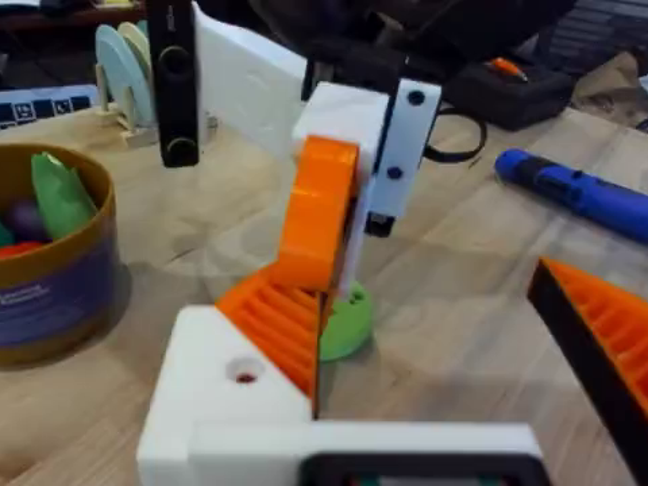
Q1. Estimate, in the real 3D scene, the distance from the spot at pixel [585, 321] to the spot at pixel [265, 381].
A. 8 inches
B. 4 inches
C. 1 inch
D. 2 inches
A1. B. 4 inches

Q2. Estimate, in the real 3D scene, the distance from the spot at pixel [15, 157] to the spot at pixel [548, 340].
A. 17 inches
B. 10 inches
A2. A. 17 inches

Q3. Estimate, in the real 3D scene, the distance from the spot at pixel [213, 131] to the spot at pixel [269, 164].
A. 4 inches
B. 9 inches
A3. A. 4 inches

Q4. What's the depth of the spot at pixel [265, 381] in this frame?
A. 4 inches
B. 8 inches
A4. A. 4 inches

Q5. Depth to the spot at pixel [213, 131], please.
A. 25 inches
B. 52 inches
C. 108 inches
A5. A. 25 inches

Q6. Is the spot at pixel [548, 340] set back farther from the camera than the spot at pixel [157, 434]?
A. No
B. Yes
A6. B. Yes

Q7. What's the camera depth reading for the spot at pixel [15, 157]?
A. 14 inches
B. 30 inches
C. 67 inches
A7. A. 14 inches

